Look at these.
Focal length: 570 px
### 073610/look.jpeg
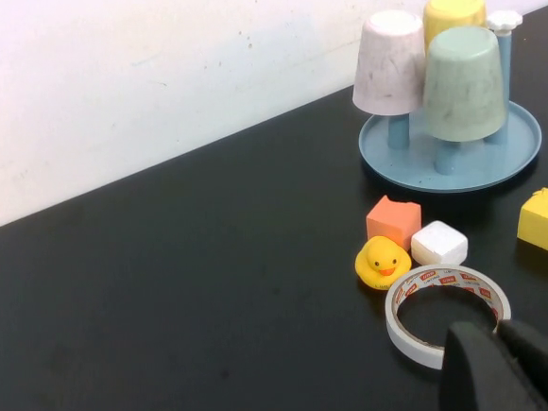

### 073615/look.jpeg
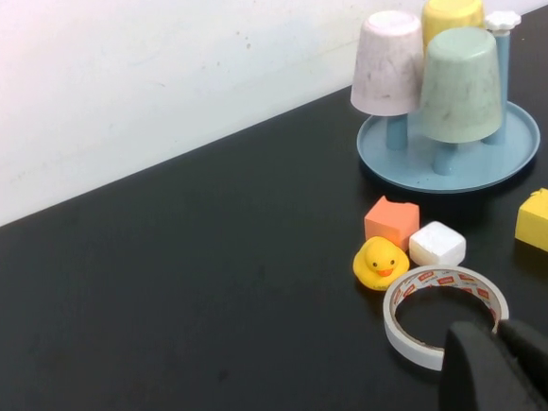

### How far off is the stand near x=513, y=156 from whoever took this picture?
62.0 cm.

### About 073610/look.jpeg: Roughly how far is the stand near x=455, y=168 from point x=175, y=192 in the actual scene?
31.5 cm.

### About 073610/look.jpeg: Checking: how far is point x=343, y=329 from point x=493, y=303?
12.3 cm.

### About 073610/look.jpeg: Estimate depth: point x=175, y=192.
67.4 cm.

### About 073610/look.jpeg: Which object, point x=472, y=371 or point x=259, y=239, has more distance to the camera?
Point x=259, y=239.

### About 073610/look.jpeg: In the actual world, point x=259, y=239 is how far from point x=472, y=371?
49.6 cm.

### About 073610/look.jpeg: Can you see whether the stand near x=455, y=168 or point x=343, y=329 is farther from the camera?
The stand near x=455, y=168.

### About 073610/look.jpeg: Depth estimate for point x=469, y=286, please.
49.3 cm.

